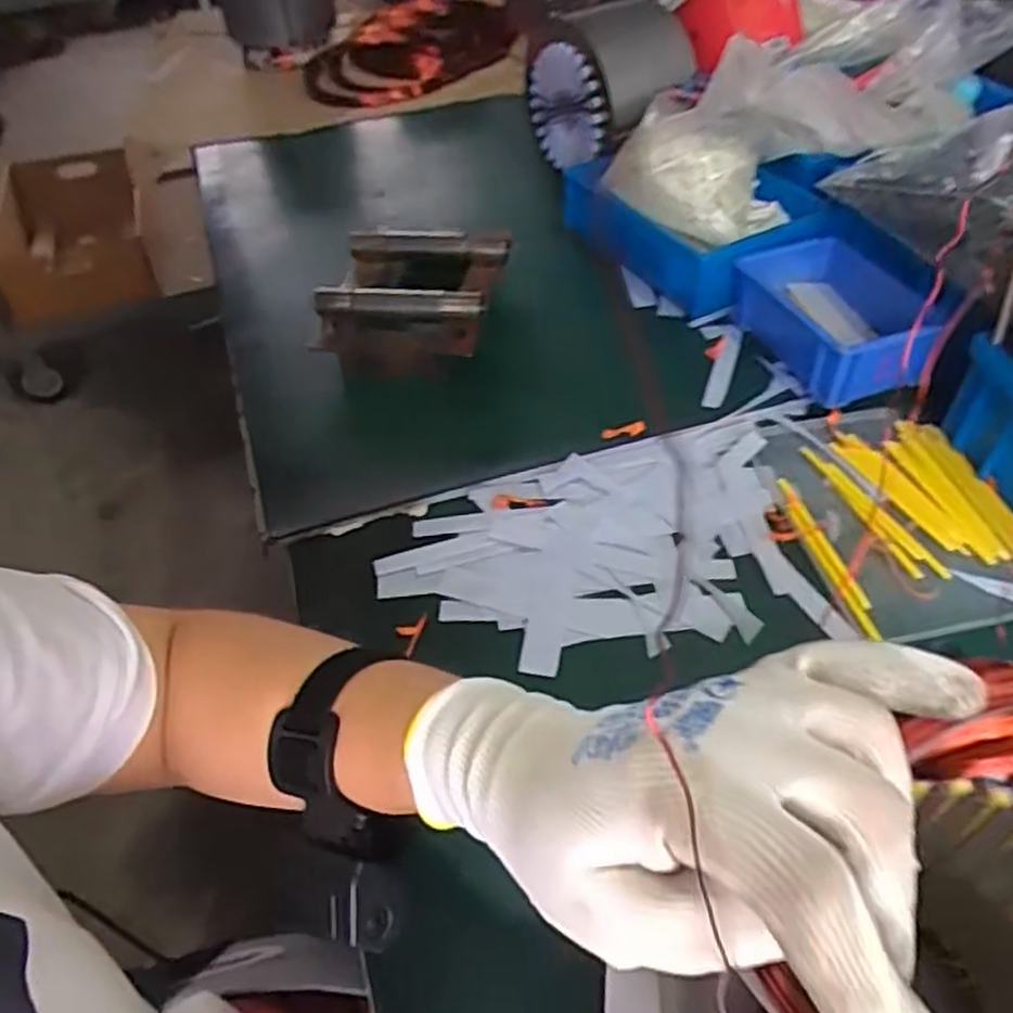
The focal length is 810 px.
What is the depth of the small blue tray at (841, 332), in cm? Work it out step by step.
Edges: (739, 260), (917, 378)
True size ≈ 16.3 cm
Size in the image = √((917 - 739)² + (378 - 260)²) = 214 px
Depth = focal length · true size / size in the image = 810 · 16.3 / 214 = 61.7 cm
